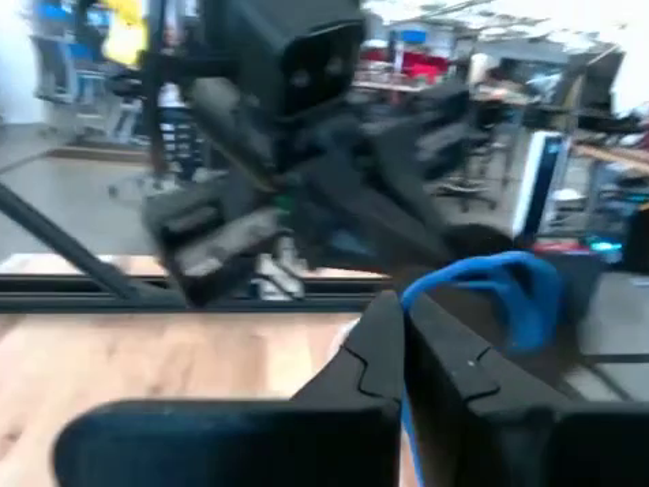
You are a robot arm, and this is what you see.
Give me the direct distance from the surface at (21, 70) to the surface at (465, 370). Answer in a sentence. The straight-line distance between the surface at (21, 70) and the surface at (465, 370) is 5441 millimetres.
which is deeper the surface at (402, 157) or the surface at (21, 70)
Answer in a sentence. Comparing the surface at (402, 157) with the surface at (21, 70), the object at greater depth is the surface at (21, 70).
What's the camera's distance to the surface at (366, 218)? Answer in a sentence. Relative to the camera, the surface at (366, 218) sits at a depth of 188 millimetres.
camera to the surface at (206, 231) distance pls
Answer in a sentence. The camera sees the surface at (206, 231) at a depth of 192 millimetres.
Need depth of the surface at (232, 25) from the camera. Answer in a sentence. The camera sees the surface at (232, 25) at a depth of 196 millimetres.
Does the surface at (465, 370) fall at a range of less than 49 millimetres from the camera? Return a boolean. false
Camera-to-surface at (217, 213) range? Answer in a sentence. The camera is separated from the surface at (217, 213) by 193 millimetres.
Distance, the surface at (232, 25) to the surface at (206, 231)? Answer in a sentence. A straight line from the surface at (232, 25) to the surface at (206, 231) would be 92 millimetres long.
